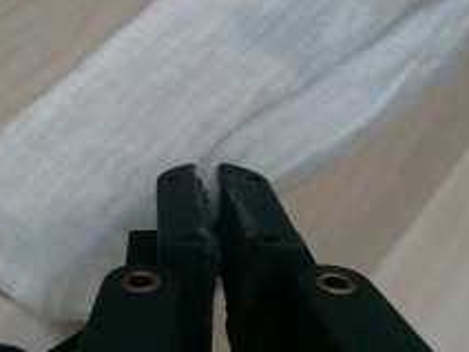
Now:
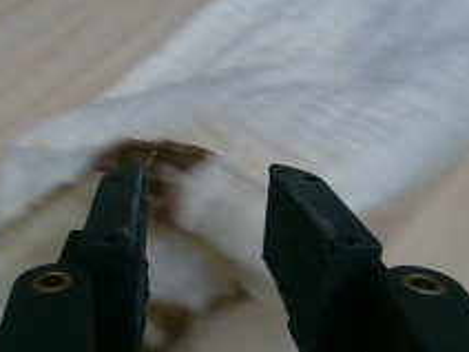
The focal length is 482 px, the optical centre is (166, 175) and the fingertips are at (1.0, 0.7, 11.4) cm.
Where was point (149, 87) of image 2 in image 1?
[71, 97]
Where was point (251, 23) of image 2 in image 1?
[153, 45]
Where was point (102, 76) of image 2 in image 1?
[32, 89]
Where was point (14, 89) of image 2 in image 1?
out of view
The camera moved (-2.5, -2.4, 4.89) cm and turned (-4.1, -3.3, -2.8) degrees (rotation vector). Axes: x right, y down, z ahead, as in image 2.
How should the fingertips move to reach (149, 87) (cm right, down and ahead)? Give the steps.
Same point in image 1: (71, 97)
Lens distortion: small
Corrected for the turn = (71, 97) rotated by (4.1, 3.3, 2.8) degrees = (103, 58)
Shift in x = 103 − 149 = -46 px
Pixels from centre = 103 − 166 = -63 px
Depth = (focal length × move right − pixels from centre × move ahead) ÷ shift = (482 × (-2.5) − (-63) × 4.89) ÷ (-46) = (-1205 − (-308.07)) ÷ (-46) = -896.93 ÷ (-46) = 19.5 cm
Right of the camera = (x − centre x) × depth ÷ focal length = (149 − 166) × 19.5 ÷ 482 = -0.7 cm
Down from the camera = (y − centre y) × depth ÷ focal length = (87 − 175) × 19.5 ÷ 482 = -3.6 cm
From the fingertips = (right, down, depth) − fingertips = (-0.7, -3.6, 19.5) − (1.0, 0.7, 11.4) = (-1.7, -4.3, 8.1) cm
Is that point where the fingertips would close? no
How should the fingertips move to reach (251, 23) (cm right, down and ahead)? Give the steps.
Same point in image 1: (153, 45)
Lens distortion: small
Corrected for the turn = (153, 45) rotated by (4.1, 3.3, 2.8) degrees = (188, 7)
Shift in x = 188 − 251 = -63 px
Pixels from centre = 188 − 166 = 22 px
Depth = (focal length × move right − pixels from centre × move ahead) ÷ shift = (482 × (-2.5) − 22 × 4.89) ÷ (-63) = (-1205 − 107.58) ÷ (-63) = -1312.58 ÷ (-63) = 20.8 cm
Right of the camera = (x − centre x) × depth ÷ focal length = (251 − 166) × 20.8 ÷ 482 = 3.7 cm
Down from the camera = (y − centre y) × depth ÷ focal length = (23 − 175) × 20.8 ÷ 482 = -6.6 cm
From the fingertips = (right, down, depth) − fingertips = (3.7, -6.6, 20.8) − (1.0, 0.7, 11.4) = (2.7, -7.3, 9.4) cm
Is that point where the fingertips would close? no
